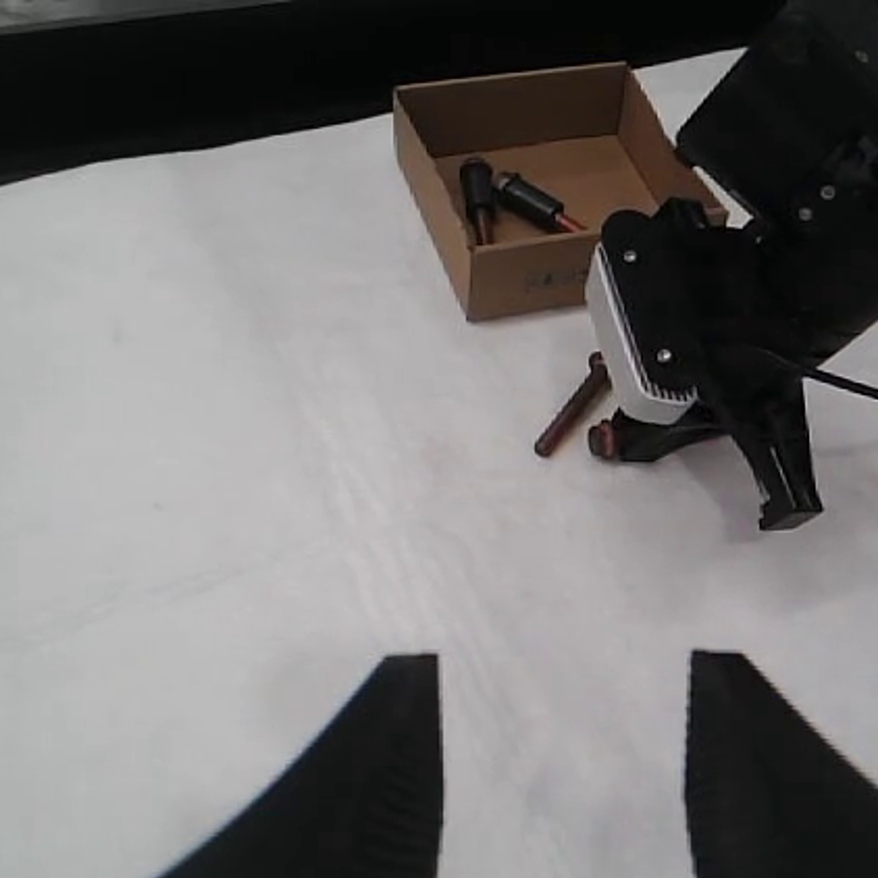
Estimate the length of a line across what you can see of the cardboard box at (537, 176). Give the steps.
Physical span ≈ 15.6 cm
Edges: (424, 226), (661, 122)
Span in the image = sqrt((661 - 424)^2 + (226 - 122)^2) = 259 px
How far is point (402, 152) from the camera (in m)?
0.592
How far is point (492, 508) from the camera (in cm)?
47.3
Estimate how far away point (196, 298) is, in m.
0.529
